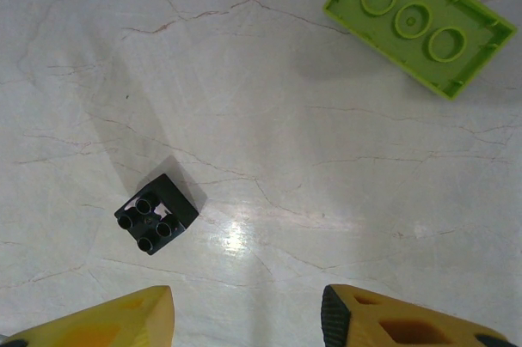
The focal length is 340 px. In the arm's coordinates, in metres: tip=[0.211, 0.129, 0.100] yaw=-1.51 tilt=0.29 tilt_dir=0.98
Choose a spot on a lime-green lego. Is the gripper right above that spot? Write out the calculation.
Lime-green lego: pixel (410, 14)
Where the gripper would land: (287, 195)
Gap right in the image ≈ 0.049 m
Gap up in the image ≈ 0.082 m
Image right, in the arm's axes = (cos(yaw), sin(yaw)) = (cos(-1.51), sin(-1.51)) = (0.061, -0.998)
Image up, in the arm's axes = (-sin(yaw), cos(yaw)) = (0.998, 0.061)
Move = gap right · image right + gap up · image up = 0.049 · (0.061, -0.998) + 0.082 · (0.998, 0.061) = (0.085, -0.044) m
Goal = tip + move = (0.211, 0.129) + (0.085, -0.044) = (0.296, 0.085) m
Distance to move = √(0.085² + (-0.044)²) = 0.096 m
Lined up (within 0.02 m)? 0.096 ≥ 0.02, so no
